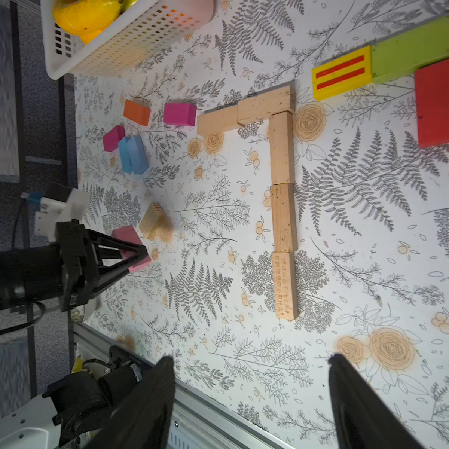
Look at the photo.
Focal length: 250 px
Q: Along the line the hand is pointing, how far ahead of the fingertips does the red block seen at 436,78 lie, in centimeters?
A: Around 17.6 centimeters to go.
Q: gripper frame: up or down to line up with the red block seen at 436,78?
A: It's up.
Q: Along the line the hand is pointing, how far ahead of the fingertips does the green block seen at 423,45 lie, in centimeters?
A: Around 19.2 centimeters to go.
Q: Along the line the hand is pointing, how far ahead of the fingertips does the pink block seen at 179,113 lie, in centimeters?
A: Around 35.7 centimeters to go.
